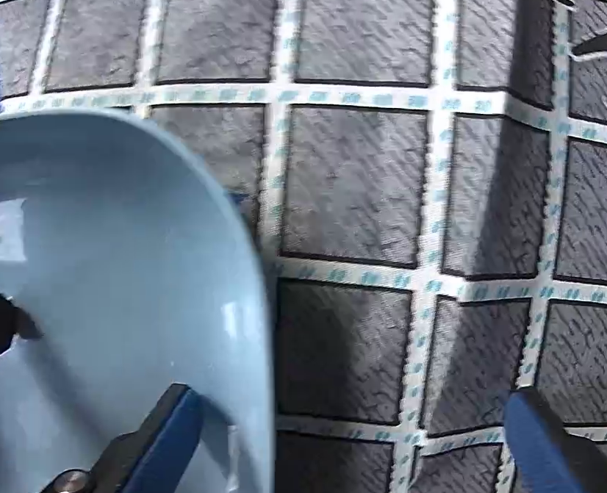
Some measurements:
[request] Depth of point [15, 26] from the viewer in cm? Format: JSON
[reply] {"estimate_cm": 12.7}
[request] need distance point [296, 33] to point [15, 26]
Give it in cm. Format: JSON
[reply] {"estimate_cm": 10.8}
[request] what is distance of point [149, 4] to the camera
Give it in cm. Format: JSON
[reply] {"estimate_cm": 11.8}
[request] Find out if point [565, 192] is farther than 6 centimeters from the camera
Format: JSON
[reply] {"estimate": true}
